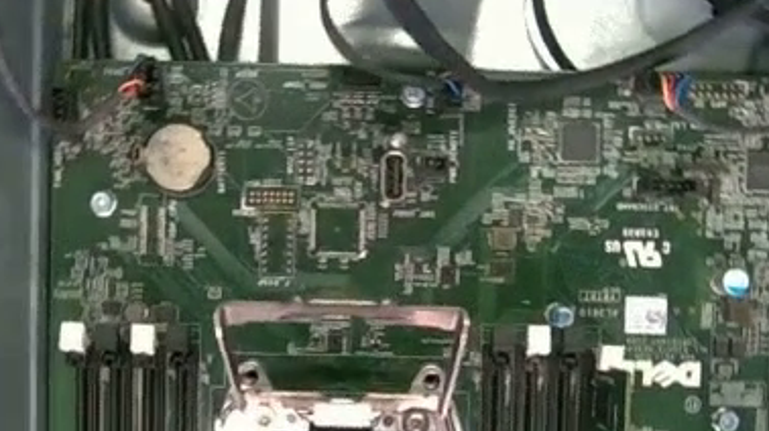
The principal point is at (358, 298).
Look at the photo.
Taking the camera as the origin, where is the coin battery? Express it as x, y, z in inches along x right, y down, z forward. (-2.1, -1.7, 9.6)
